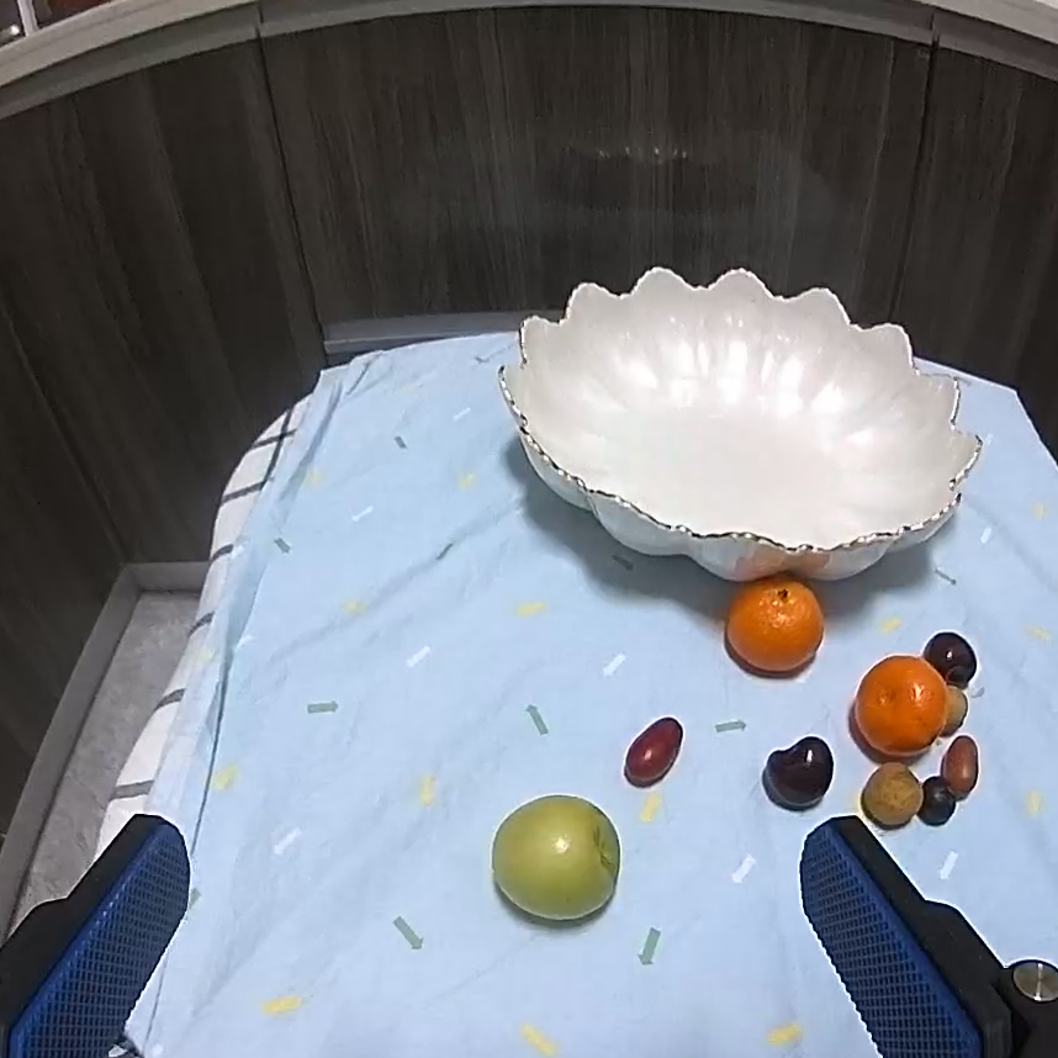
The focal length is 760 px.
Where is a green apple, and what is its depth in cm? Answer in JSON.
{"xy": [556, 856], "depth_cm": 26.3}
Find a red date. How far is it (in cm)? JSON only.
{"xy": [652, 749], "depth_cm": 32.0}
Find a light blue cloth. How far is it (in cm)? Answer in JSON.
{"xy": [503, 1003], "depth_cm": 26.2}
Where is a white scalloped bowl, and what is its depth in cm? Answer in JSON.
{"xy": [736, 422], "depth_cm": 49.0}
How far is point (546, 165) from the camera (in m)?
0.59
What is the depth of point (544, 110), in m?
0.55
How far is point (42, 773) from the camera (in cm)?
82.9
